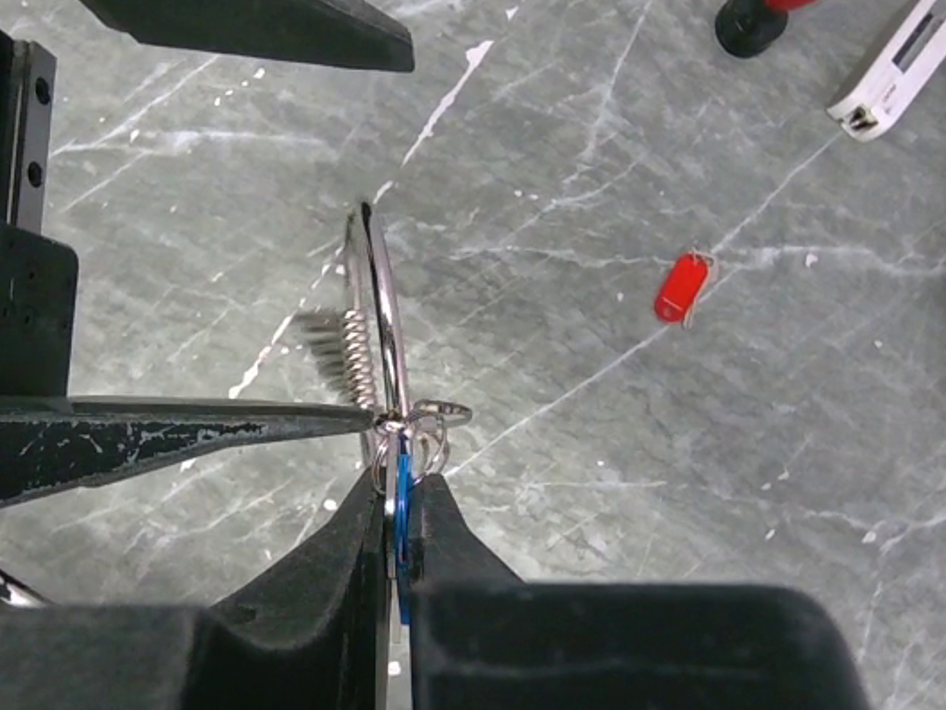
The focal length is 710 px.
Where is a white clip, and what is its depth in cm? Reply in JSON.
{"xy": [916, 42], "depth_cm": 46.1}
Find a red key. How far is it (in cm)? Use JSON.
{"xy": [678, 295], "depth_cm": 45.7}
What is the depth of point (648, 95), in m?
0.461
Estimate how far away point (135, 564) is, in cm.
40.6
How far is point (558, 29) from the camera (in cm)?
45.2
